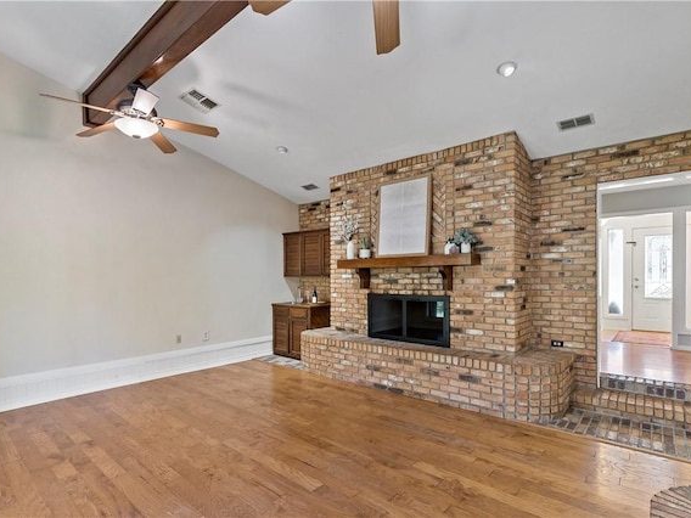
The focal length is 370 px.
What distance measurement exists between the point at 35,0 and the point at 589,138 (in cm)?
518

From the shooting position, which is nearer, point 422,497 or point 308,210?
point 422,497

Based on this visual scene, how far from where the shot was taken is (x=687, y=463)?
262 centimetres

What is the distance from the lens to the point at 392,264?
444 centimetres

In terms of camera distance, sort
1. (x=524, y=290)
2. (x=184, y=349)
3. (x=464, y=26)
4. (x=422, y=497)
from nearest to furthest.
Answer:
(x=422, y=497) < (x=464, y=26) < (x=524, y=290) < (x=184, y=349)

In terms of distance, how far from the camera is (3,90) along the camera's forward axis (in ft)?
12.4

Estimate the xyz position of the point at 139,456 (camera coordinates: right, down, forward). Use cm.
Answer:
(-154, 148, 272)

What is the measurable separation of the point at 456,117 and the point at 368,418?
3.04 m

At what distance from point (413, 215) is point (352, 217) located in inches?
39.7

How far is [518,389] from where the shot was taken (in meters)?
3.39

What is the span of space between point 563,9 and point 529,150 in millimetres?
1808

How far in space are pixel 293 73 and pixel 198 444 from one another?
10.8 ft

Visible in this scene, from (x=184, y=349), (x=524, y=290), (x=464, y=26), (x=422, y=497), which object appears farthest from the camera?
(x=184, y=349)

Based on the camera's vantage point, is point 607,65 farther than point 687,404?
No

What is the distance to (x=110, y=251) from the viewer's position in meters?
4.56

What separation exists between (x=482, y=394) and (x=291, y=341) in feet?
10.8

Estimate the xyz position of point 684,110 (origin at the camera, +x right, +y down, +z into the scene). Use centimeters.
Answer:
(289, -127, 321)

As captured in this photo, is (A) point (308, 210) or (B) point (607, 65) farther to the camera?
(A) point (308, 210)

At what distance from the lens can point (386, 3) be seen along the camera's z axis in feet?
5.36

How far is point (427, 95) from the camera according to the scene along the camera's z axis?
3.44 metres

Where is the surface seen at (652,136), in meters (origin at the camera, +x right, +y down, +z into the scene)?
(2.94, -1.17, 3.60)

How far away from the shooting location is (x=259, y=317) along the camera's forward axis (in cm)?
624

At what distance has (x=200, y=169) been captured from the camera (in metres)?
5.50
